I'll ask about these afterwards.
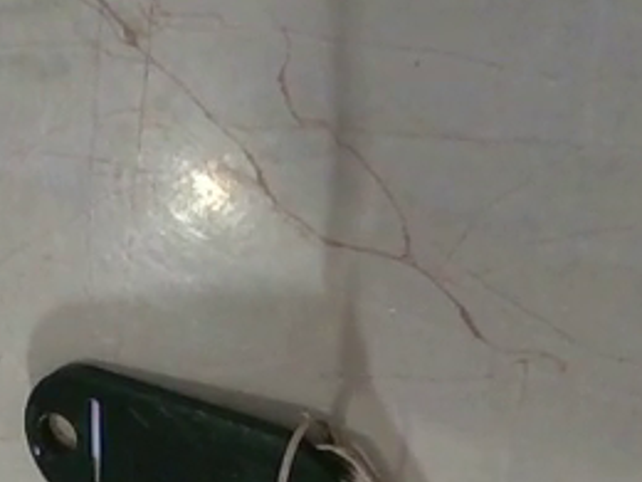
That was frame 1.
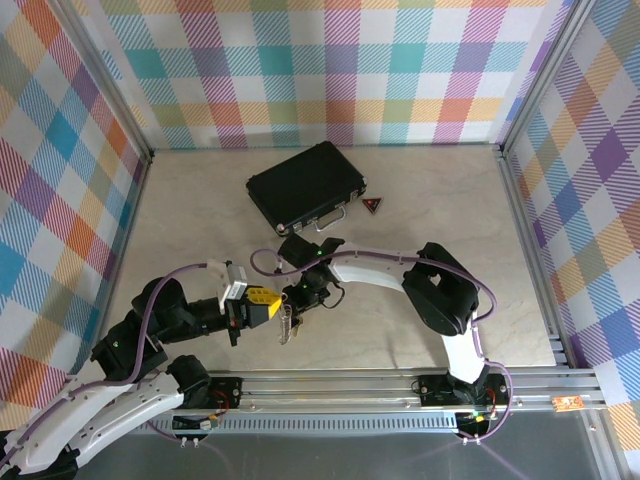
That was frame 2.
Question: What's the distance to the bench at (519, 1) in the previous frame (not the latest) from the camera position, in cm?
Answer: approximately 9.6 centimetres

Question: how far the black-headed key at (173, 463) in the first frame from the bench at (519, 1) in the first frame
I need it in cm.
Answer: approximately 7.0 centimetres

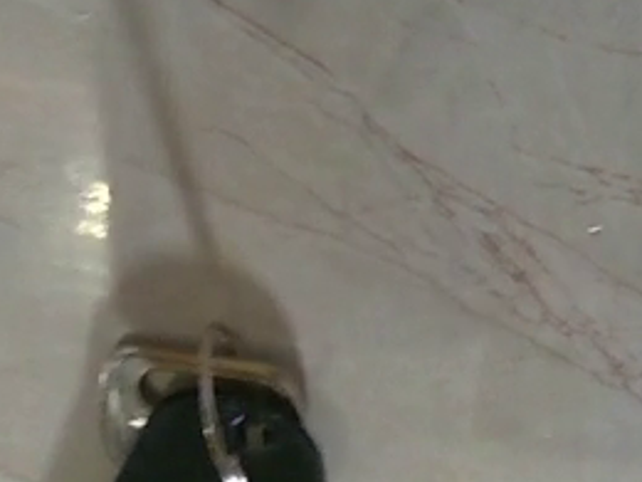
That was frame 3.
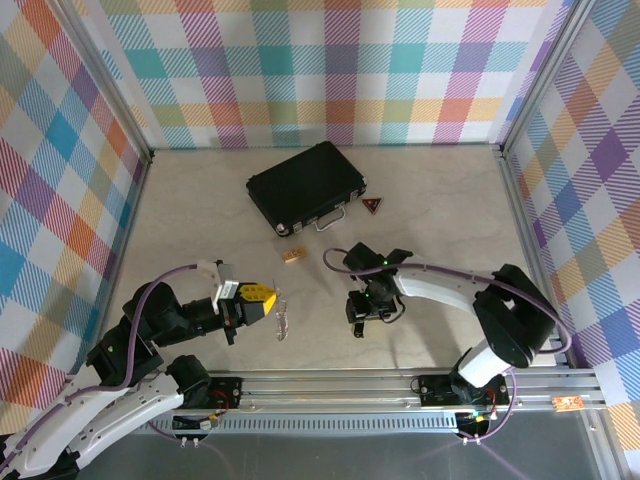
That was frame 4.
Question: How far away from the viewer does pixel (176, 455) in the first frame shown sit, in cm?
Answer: approximately 12.4 centimetres

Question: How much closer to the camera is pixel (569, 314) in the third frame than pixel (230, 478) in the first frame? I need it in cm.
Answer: 2.1 centimetres

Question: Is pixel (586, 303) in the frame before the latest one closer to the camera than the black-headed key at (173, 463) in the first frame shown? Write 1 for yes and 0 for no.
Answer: 1

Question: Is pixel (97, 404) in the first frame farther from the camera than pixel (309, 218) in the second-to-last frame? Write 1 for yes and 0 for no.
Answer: 1

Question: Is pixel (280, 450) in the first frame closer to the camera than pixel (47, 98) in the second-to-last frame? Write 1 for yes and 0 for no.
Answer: 0

